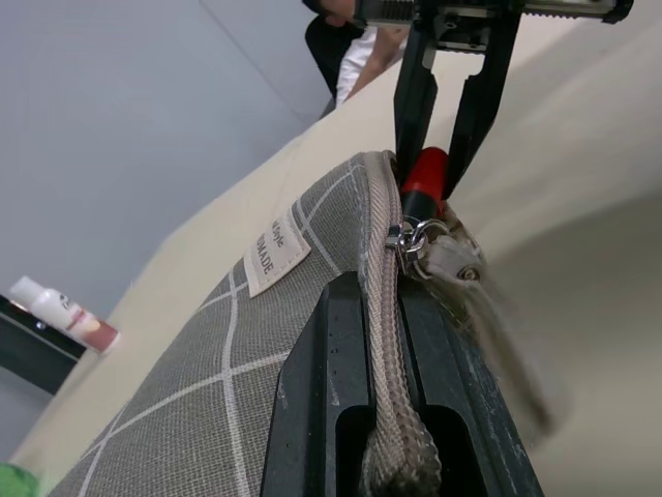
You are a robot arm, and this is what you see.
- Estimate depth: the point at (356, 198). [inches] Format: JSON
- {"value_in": 4.2}
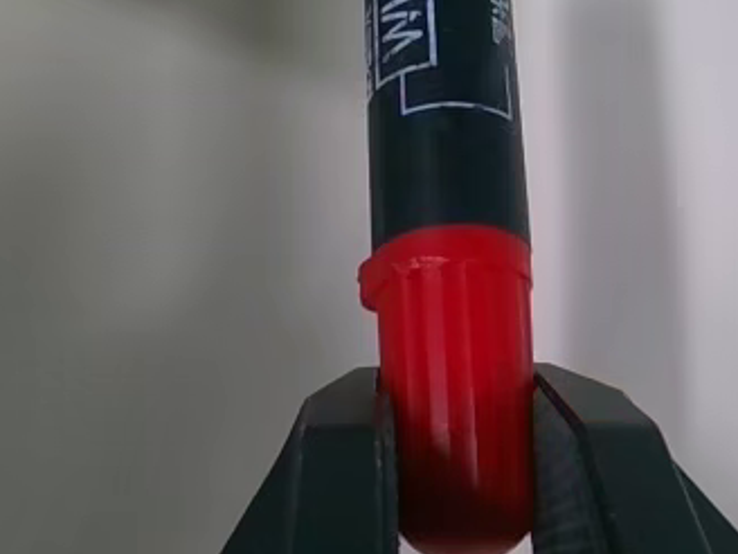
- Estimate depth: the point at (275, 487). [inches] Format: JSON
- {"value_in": 2.8}
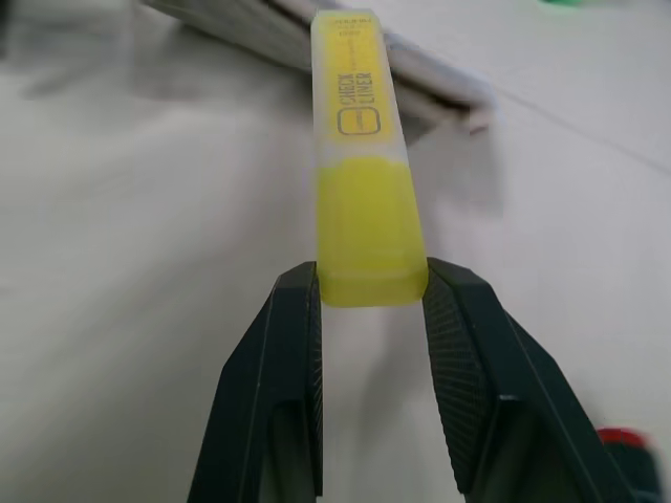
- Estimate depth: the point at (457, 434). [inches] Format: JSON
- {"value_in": 2.7}
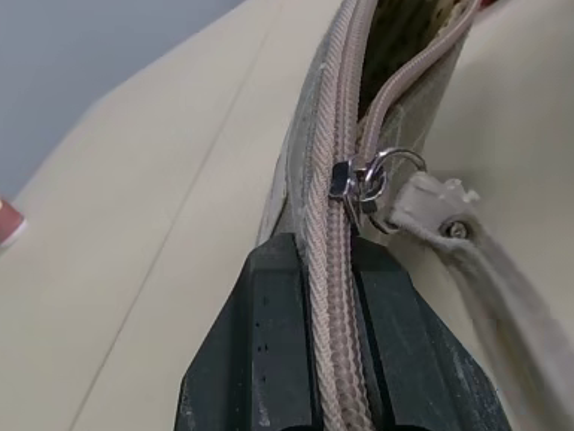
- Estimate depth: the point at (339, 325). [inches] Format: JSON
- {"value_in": 2.7}
